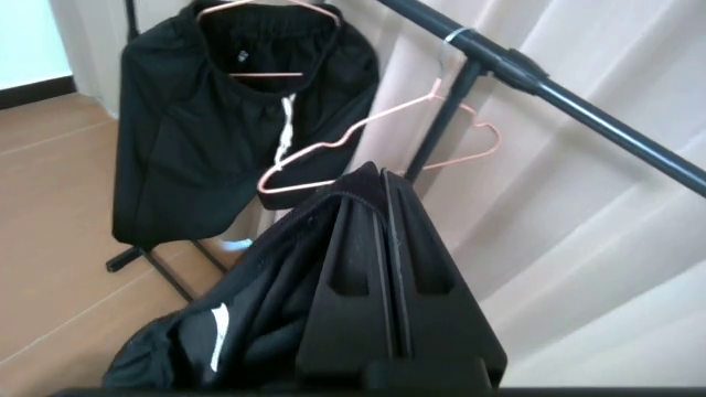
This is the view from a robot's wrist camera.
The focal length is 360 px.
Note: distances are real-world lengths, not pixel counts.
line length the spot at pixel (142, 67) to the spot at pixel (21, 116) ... 160 cm
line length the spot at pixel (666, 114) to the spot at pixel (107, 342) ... 150 cm
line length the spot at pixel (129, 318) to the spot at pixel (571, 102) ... 140 cm
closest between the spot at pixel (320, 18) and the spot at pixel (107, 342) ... the spot at pixel (320, 18)
